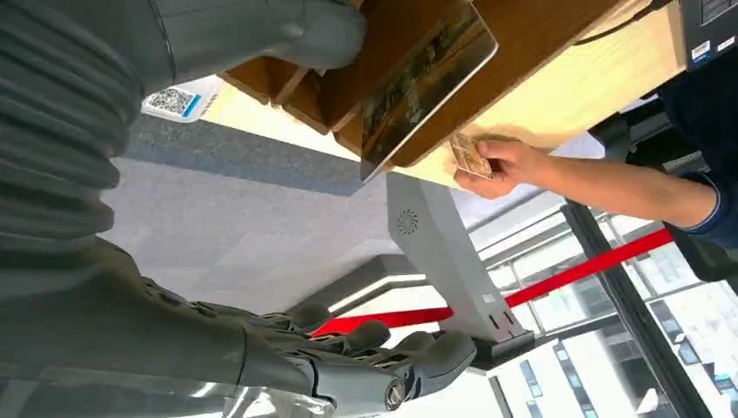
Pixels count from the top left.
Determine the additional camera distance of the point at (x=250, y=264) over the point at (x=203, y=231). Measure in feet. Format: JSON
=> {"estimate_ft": 2.0}
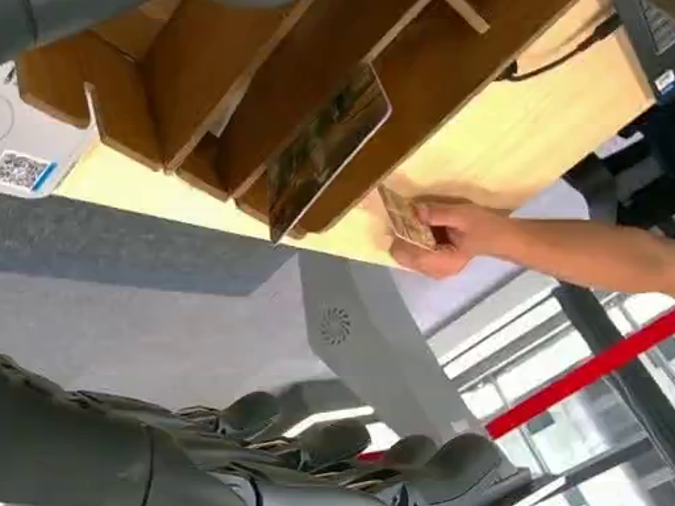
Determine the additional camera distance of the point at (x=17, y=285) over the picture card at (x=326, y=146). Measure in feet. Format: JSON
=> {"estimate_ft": 4.8}
